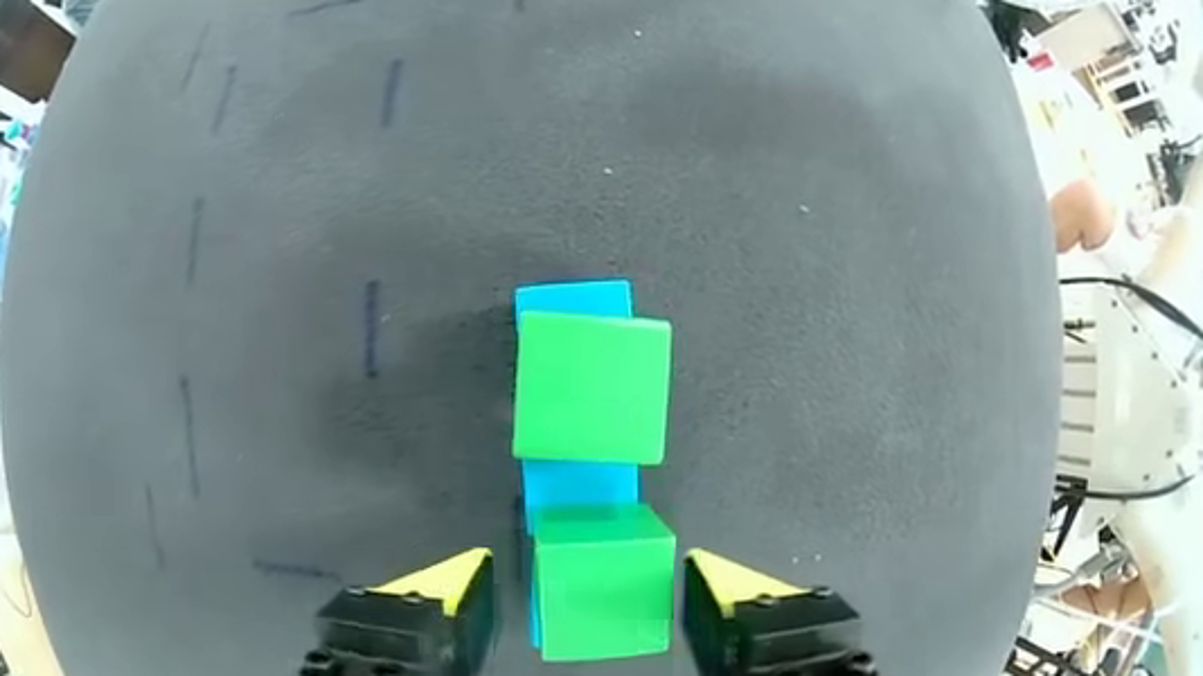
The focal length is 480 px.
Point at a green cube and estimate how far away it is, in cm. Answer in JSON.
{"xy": [593, 377], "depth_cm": 9.3}
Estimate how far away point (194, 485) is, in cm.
13.6
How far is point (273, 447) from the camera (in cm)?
14.1
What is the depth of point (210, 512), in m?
0.137
